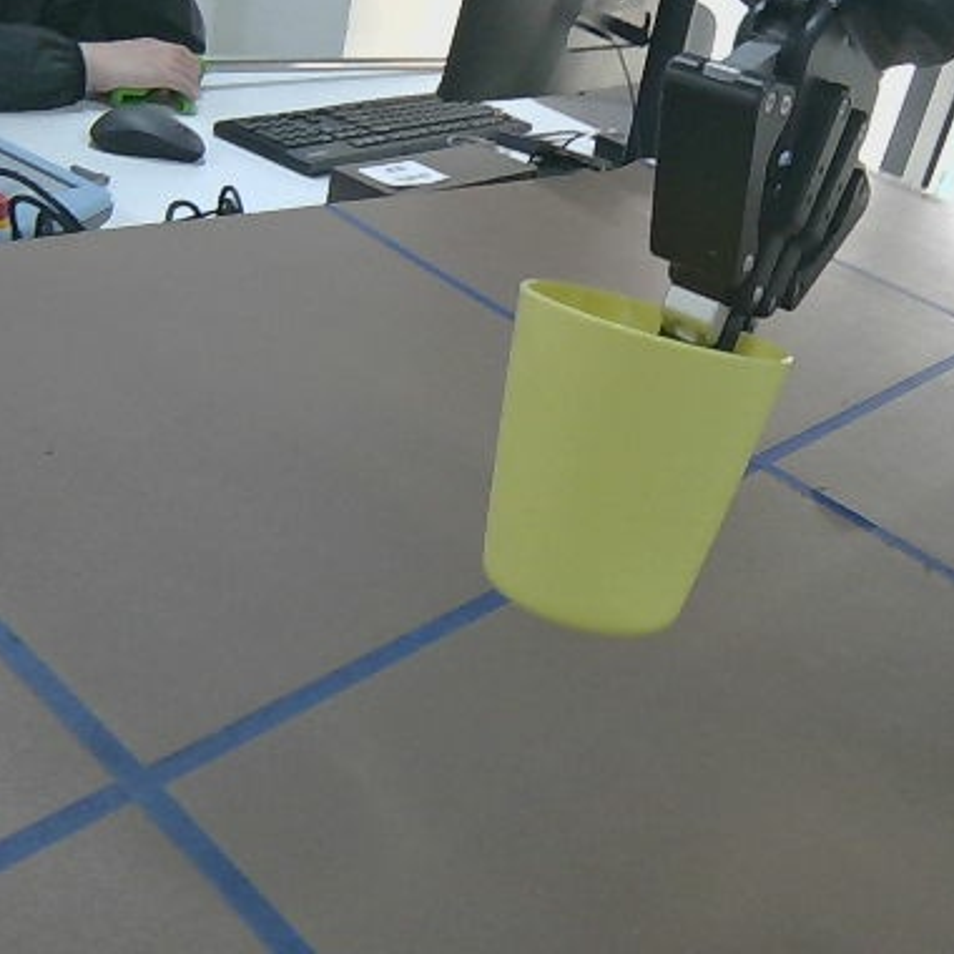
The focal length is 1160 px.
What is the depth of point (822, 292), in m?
0.891
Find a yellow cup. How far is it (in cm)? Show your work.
Pixel: (631, 428)
Edge pixels: (501, 430), (728, 503)
Span in pixels = √((728 - 501)² + (503 - 430)²) = 238 px
True span ≈ 7.1 cm
Distance = focal length × true span / span in pixels = 1160 × 7.1 / 238 = 34.6 cm
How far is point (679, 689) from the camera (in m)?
0.486
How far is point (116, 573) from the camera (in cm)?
47.5
